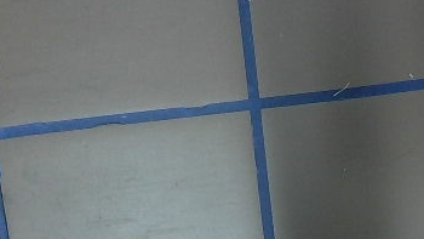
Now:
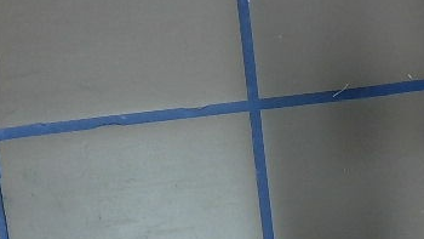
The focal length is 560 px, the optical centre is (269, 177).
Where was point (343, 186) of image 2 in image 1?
[344, 185]
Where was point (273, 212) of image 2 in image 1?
[273, 212]
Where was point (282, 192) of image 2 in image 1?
[283, 191]
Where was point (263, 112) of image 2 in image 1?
[264, 111]
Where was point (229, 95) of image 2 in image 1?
[230, 94]
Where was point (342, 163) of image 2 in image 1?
[343, 162]
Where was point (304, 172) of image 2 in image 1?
[305, 172]
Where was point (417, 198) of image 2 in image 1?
[418, 197]
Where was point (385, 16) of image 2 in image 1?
[386, 15]
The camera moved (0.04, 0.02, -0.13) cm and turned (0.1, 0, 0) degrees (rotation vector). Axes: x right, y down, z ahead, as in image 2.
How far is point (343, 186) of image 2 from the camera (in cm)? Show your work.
Same point in image 1: (344, 185)
Lens distortion: small
Corrected for the turn = (344, 185) rotated by (-0.1, 0, 0) degrees = (344, 186)
Shift in x = 344 − 343 = 1 px, too small to triangulate
Depth by eye ≈ 51.9 cm
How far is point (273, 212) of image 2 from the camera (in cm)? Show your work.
Same point in image 1: (273, 212)
Lens distortion: small
Corrected for the turn = (273, 212) rotated by (-0.1, 0, 0) degrees = (273, 213)
Shift in y = 213 − 212 = 1 px, too small to triangulate
Depth by eye ≈ 52.0 cm
